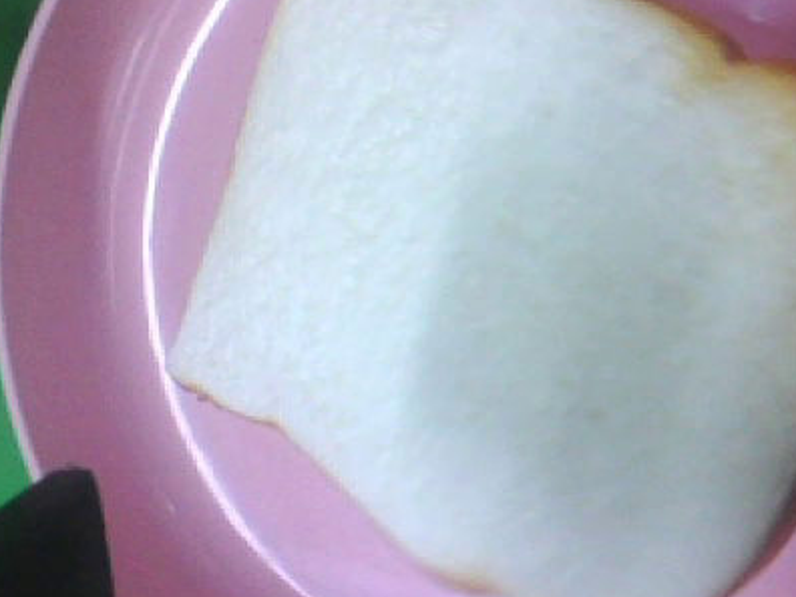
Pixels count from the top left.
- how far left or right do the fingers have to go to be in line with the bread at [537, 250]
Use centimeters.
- Best guess: 1.6 cm to the right.
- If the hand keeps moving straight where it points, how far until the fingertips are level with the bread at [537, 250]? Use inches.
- 2.6 in in the pointing direction.
